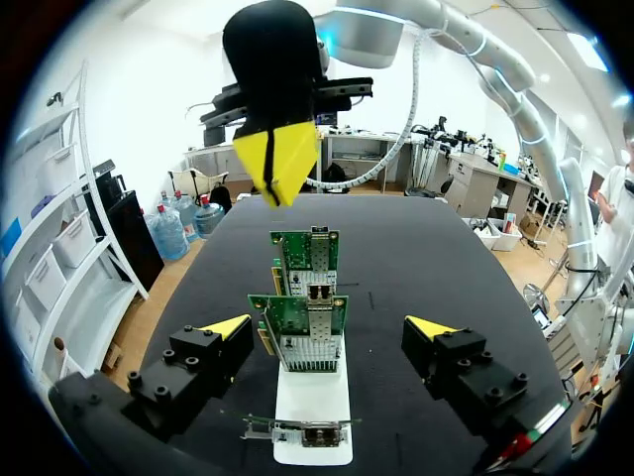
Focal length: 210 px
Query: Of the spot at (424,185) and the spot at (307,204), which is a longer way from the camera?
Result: the spot at (424,185)
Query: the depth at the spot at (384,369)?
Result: 0.21 m
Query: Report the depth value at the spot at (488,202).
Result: 1.61 m
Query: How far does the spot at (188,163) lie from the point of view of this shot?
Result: 2.15 m
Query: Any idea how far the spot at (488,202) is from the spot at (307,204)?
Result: 2.00 m
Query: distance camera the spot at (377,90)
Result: 2.20 m
